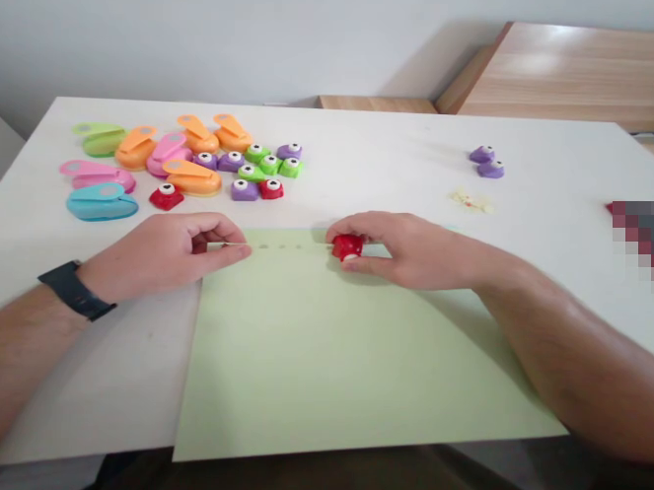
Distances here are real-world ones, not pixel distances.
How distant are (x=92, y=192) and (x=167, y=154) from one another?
9.7cm

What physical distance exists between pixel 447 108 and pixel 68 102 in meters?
1.03

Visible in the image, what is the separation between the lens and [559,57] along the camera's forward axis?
89.7 cm

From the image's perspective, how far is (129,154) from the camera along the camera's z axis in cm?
30.9

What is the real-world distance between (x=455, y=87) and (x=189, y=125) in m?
0.93

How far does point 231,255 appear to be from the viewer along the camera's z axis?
28.0cm

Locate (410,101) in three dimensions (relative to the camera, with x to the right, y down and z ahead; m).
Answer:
(0.288, -0.648, 0.993)

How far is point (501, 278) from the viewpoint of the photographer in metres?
0.26

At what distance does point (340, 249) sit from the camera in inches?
12.77

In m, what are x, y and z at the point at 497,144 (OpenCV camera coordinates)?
(0.274, -0.217, 0.502)

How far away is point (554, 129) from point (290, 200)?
0.52 meters

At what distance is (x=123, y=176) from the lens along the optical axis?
302 mm

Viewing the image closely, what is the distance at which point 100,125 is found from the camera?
29.3cm

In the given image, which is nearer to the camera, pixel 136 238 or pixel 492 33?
pixel 136 238

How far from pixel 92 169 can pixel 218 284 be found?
20.8 centimetres

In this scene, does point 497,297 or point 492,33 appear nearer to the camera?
point 497,297

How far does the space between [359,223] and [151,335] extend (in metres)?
0.23

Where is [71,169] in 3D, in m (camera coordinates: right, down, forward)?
(-0.265, -0.099, 0.273)

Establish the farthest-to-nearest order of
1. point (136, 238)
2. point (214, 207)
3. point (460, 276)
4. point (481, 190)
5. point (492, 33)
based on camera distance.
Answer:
point (492, 33), point (481, 190), point (214, 207), point (460, 276), point (136, 238)

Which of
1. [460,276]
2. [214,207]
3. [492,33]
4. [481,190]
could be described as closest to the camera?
[460,276]

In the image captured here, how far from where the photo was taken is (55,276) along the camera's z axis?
0.20m

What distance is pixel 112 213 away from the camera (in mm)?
294
